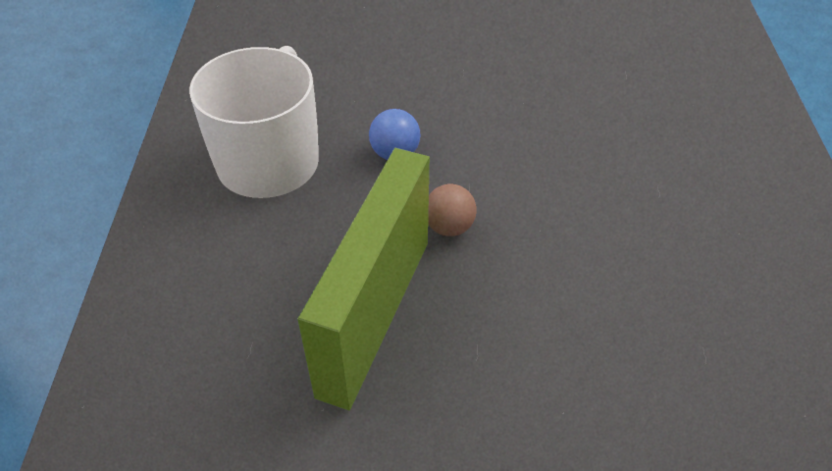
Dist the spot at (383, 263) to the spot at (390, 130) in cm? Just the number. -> 17.3
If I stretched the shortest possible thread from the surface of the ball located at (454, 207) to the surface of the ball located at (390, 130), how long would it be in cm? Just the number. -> 5.3
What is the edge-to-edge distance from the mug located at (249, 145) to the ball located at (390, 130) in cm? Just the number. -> 4.2
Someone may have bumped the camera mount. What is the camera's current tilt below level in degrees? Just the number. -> 49
